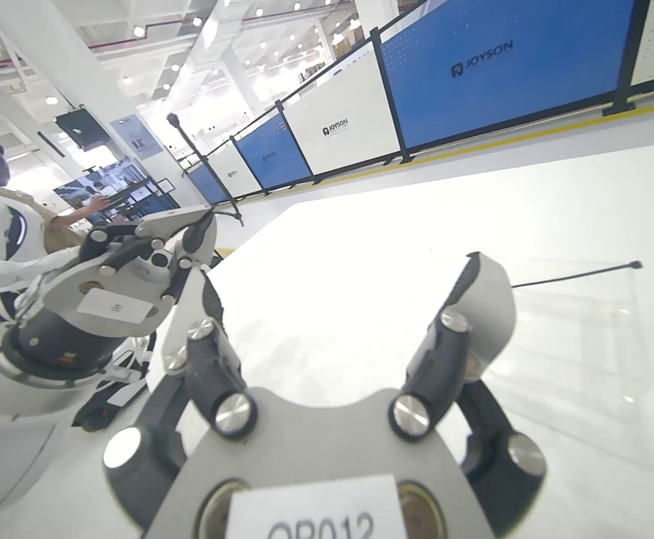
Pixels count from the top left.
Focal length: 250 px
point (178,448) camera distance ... 65 millimeters
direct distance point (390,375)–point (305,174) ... 3373 millimeters
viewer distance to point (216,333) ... 80 millimeters
